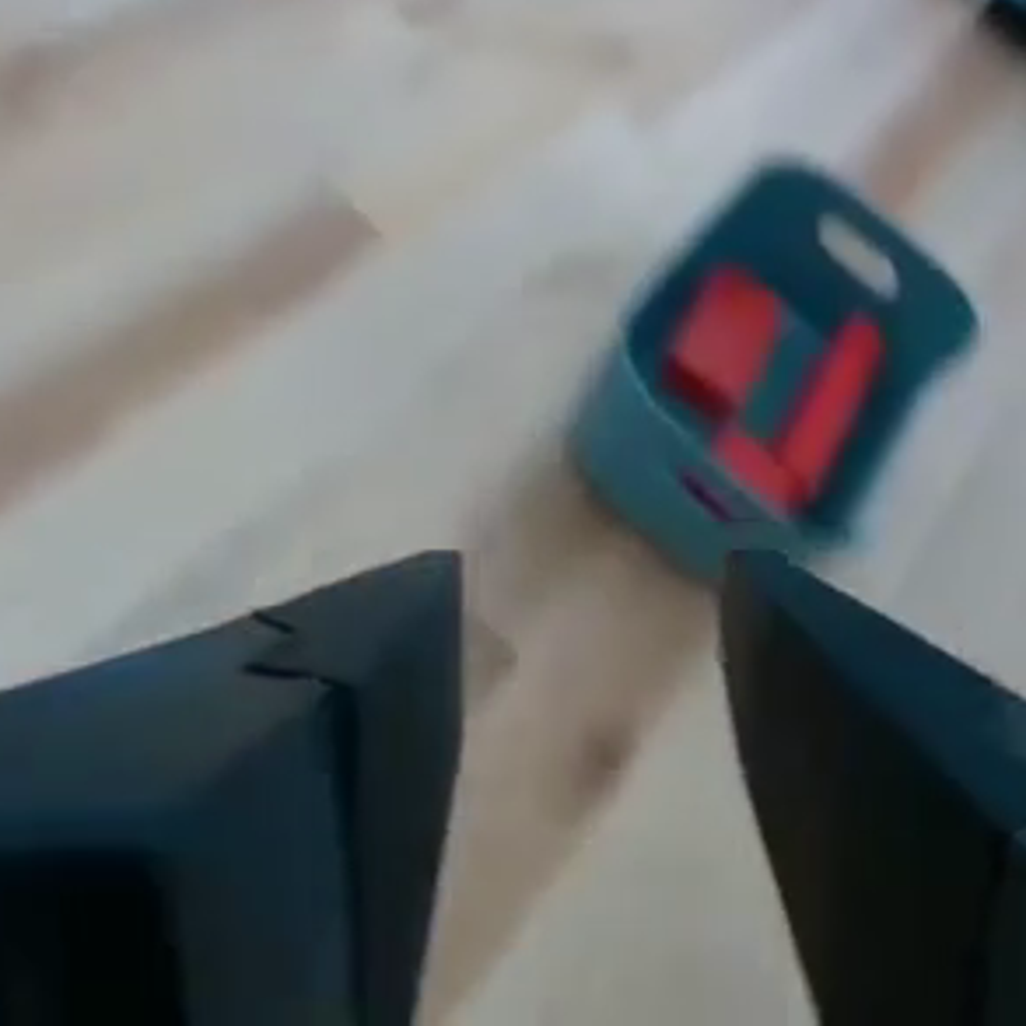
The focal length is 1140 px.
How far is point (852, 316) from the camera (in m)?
0.446
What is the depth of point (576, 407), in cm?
40.2
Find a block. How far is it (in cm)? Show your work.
Pixel: (726, 337)
Endpoints: (685, 321), (766, 369)
Apparent size = sqrt((766 - 685)^2 + (369 - 321)^2) = 94 px
True size: about 3.6 cm
Distance from the camera = focal length * true size / apparent size = 1140 * 3.6 / 94 = 43.7 cm
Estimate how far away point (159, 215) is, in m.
0.377
